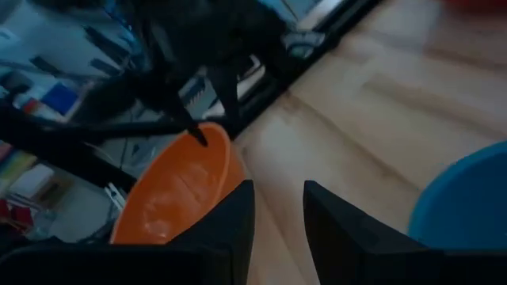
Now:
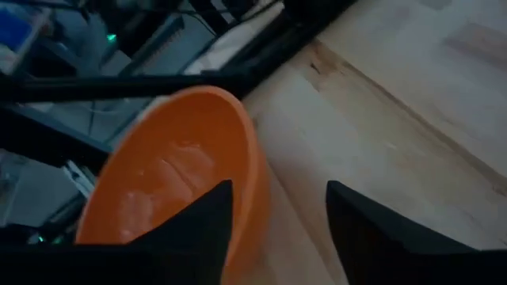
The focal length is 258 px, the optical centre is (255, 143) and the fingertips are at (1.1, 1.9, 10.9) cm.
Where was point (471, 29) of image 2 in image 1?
[378, 77]
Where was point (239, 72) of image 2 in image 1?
[235, 115]
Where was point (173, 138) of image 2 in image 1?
[185, 160]
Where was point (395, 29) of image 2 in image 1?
[337, 80]
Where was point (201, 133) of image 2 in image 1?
[203, 156]
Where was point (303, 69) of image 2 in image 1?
[279, 111]
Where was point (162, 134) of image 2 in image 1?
[177, 158]
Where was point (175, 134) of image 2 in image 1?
[186, 157]
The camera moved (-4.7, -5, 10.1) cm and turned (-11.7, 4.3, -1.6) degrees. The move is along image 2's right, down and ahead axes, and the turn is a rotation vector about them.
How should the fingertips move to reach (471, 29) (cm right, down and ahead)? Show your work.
Match in image 1: (378, 77)
Lens distortion: small
With the camera's turn undone = (378, 77) rotated by (11.7, -4.3, 1.6) degrees = (366, 24)
Disparity in x = 366 − 471 = -105 px
Pixels from centre = 366 − 255 = 111 px
Depth = (focal length × move right − pixels from centre × move ahead) ÷ disparity = (258 × (-4.7) − 111 × 10.1) ÷ (-105) = (-1212.6 − 1121.1) ÷ (-105) = -2333.7 ÷ (-105) = 22.2 cm
Right of the camera ≈ 18.8 cm
Down from the camera ≈ -10.0 cm
From the fingertips = (right, down, depth) − fingertips = (18.8, -10.0, 22.2) − (1.1, 1.9, 10.9) = (17.7, -11.9, 11.3) cm
Would the fingertips close on that exact spot? no
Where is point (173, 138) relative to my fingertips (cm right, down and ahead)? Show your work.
Match in image 1: (185, 160)
Lens distortion: small
With the camera's turn undone = (185, 160) rotated by (11.7, -4.3, 1.6) degrees = (163, 104)
Disparity in y = 104 − 138 = -34 px
Pixels from centre = 104 − 143 = -39 px
Depth = (focal length × move down − pixels from centre × move ahead) ÷ disparity = (258 × (-5) − (-39) × 10.1) ÷ (-34) = (-1290 − (-393.9)) ÷ (-34) = -896.1 ÷ (-34) = 26.4 cm
Right of the camera = (x − centre x) × depth ÷ focal length = (173 − 255) × 26.4 ÷ 258 = -8.4 cm
Down from the camera = (y − centre y) × depth ÷ focal length = (138 − 143) × 26.4 ÷ 258 = -0.5 cm
From the fingertips = (right, down, depth) − fingertips = (-8.4, -0.5, 26.4) − (1.1, 1.9, 10.9) = (-9.5, -2.4, 15.5) cm
Would the fingertips close on that exact spot? no
